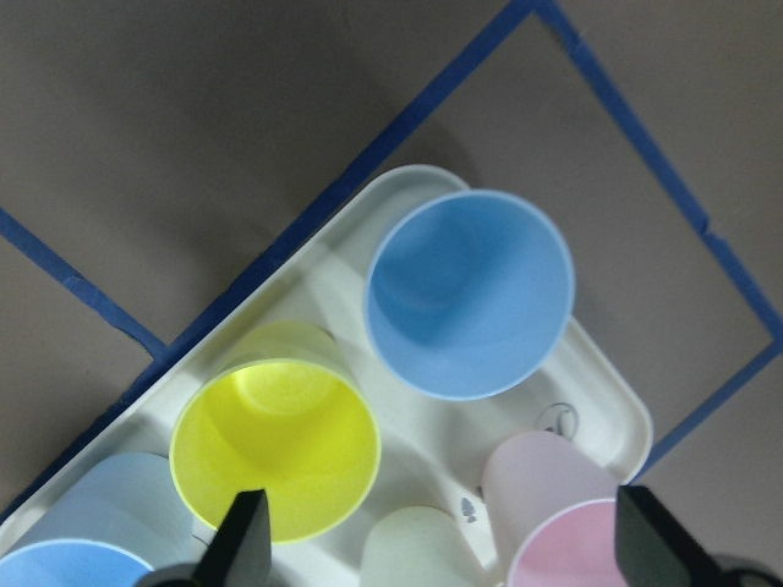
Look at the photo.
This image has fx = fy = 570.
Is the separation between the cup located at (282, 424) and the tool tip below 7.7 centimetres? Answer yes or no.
no
